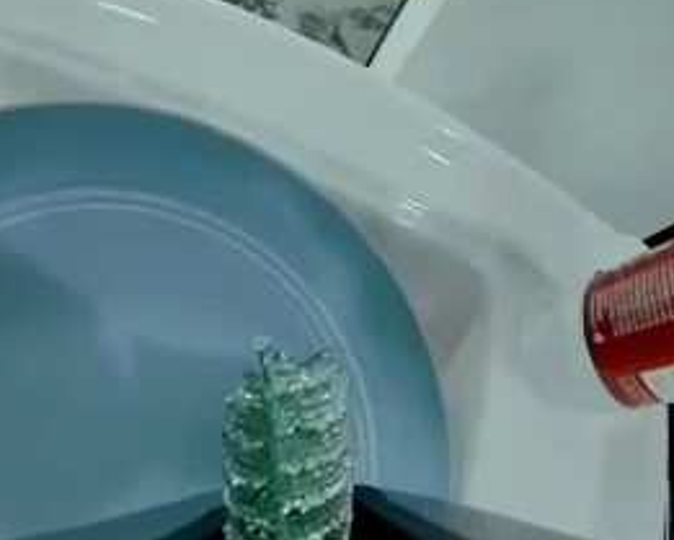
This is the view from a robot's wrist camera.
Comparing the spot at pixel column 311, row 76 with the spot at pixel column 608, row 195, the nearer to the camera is the spot at pixel column 311, row 76.
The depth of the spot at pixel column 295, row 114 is seventeen centimetres.
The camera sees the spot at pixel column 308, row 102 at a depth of eighteen centimetres.
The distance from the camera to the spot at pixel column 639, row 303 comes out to thirteen centimetres.
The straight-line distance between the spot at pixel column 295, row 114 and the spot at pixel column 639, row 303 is sixteen centimetres.
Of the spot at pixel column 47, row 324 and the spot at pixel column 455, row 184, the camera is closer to the spot at pixel column 47, row 324.
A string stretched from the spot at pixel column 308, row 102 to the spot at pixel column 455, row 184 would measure eight centimetres.
